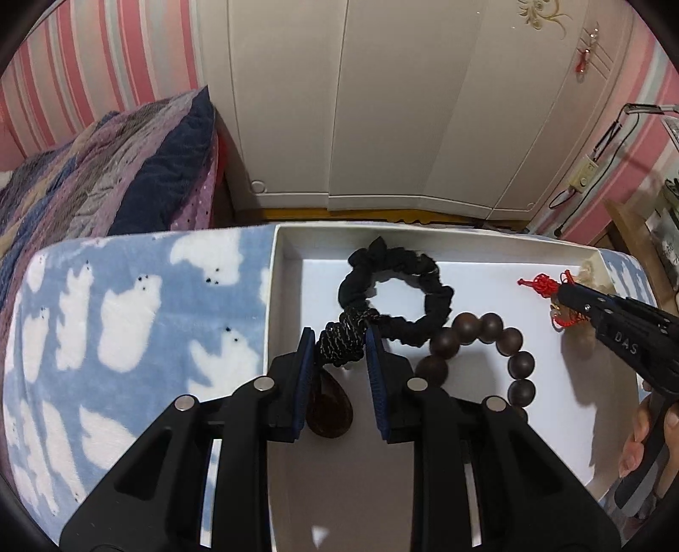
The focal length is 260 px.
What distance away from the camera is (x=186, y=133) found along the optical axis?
1.889ft

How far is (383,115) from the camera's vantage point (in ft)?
2.406

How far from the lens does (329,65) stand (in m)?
0.575

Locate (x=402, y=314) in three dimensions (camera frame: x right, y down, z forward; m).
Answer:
(0.039, 0.027, 0.157)

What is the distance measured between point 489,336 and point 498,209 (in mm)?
1240

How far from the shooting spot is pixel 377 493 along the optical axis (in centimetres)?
10.3

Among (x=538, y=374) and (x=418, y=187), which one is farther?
(x=418, y=187)

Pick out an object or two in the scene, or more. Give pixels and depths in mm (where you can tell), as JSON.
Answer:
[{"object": "white tray", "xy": [280, 254]}, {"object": "dark teardrop pendant", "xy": [329, 410], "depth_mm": 114}, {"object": "black scrunchie", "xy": [395, 292], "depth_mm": 164}, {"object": "wooden bead bracelet", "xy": [488, 348]}]

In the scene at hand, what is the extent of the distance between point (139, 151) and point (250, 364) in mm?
778

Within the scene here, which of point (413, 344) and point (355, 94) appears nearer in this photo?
point (413, 344)

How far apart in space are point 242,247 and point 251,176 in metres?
0.851

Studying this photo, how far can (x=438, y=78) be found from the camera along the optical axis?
60.5cm

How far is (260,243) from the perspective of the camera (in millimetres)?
171

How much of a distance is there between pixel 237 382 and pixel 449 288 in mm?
134

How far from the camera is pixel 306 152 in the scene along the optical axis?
84.0cm

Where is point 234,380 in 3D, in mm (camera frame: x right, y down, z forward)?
(-57, 60, 126)

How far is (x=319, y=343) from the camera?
119 mm

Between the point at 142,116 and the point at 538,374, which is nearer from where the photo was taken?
the point at 538,374
